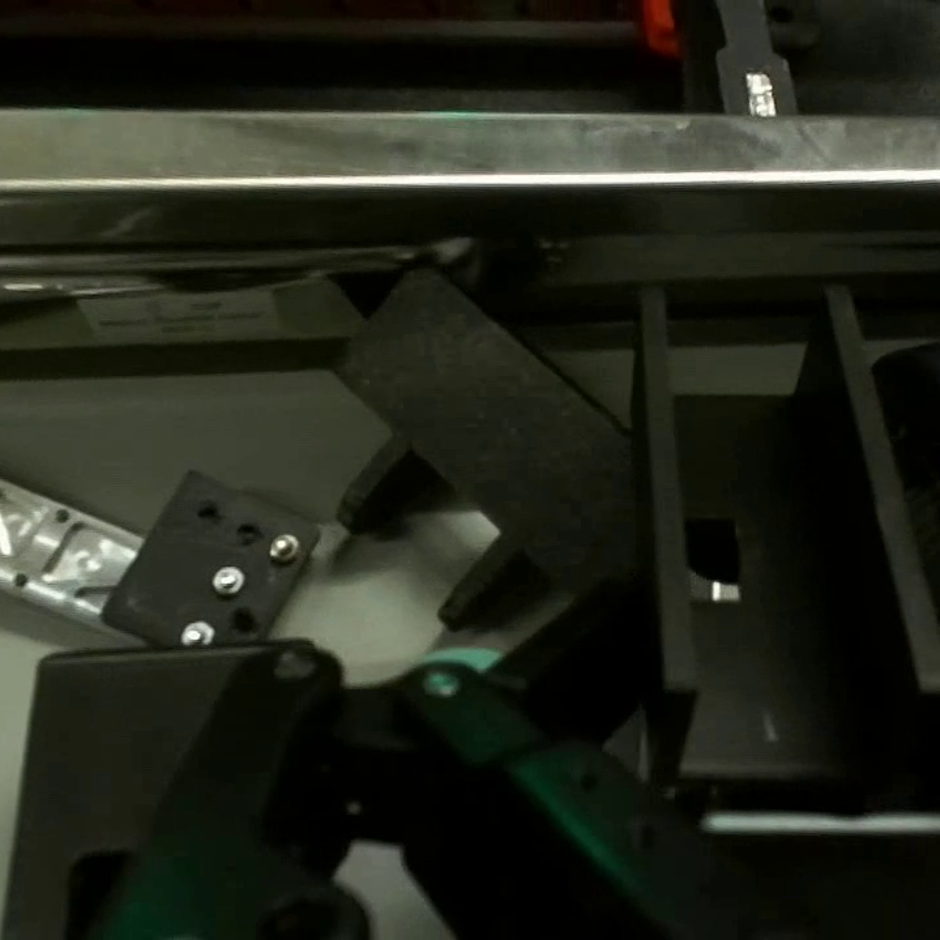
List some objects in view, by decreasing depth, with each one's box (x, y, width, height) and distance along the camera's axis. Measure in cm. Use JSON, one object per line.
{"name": "black plastic bracket", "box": [102, 471, 217, 175], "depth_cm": 19.5}
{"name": "black plastic bracket", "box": [337, 270, 299, 355], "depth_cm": 18.8}

